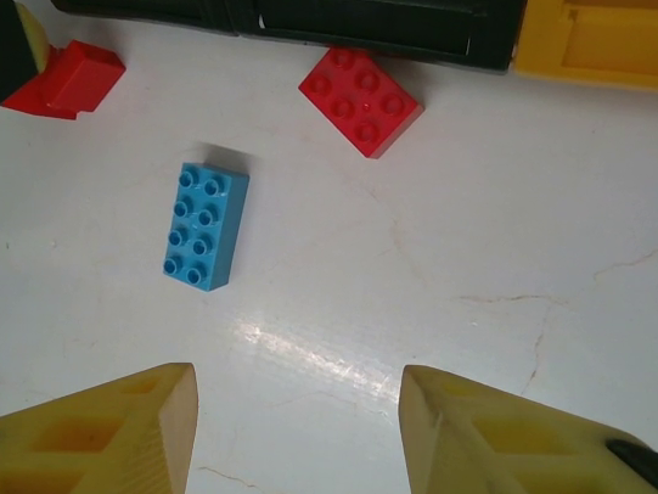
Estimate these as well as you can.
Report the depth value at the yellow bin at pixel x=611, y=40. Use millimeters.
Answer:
The yellow bin at pixel x=611, y=40 sits about 152 millimeters away.
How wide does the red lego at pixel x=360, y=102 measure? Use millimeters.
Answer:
Something like 31 millimeters.
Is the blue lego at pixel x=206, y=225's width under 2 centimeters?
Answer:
No
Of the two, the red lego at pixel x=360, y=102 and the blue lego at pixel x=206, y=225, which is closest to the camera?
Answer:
The red lego is closest.
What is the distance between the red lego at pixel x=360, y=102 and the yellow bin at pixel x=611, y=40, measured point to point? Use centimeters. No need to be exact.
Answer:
Best guess: 9 centimeters.
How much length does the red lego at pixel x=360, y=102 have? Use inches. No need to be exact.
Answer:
It's about 2 inches long.
